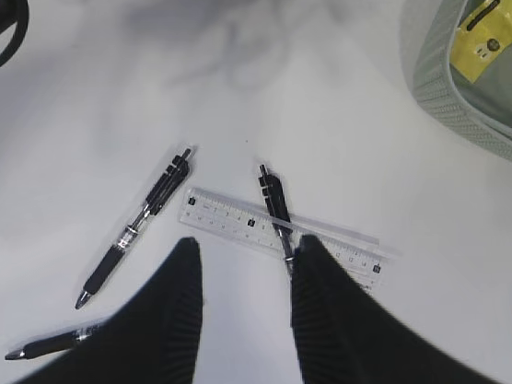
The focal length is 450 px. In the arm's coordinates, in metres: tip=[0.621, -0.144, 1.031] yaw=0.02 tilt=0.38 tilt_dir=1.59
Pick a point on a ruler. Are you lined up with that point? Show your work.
Ruler: pixel (275, 232)
Spot straight below the gripper: (238, 171)
Offset right in the image ~ 0.029 m
Offset up in the image ~ -0.048 m
Image right, in the arm's axes = (cos(yaw), sin(yaw)) = (cos(0.02), sin(0.02)) = (1.000, 0.020)
Image up, in the arm's axes = (-sin(yaw), cos(yaw)) = (-0.020, 1.000)
Move = offset right * image right + offset up * image up = 0.029 * (1.000, 0.020) + (-0.048) * (-0.020, 1.000) = (0.030, -0.047) m
Goal = tip + move = (0.621, -0.144) + (0.030, -0.047) = (0.651, -0.191) m
Distance to move = sqrt(0.030**2 + (-0.047)**2) = 0.056 m
Lined up (within 0.02 m)? 0.056 >= 0.02, so no
